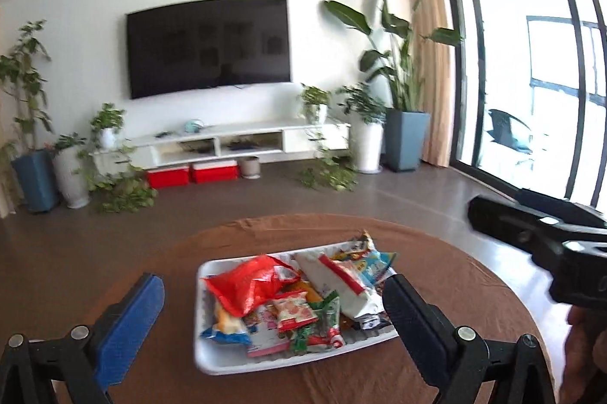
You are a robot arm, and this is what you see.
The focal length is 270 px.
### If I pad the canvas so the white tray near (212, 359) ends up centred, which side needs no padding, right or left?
right

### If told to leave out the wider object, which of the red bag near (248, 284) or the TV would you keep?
the red bag

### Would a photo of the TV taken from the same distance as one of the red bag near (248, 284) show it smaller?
no

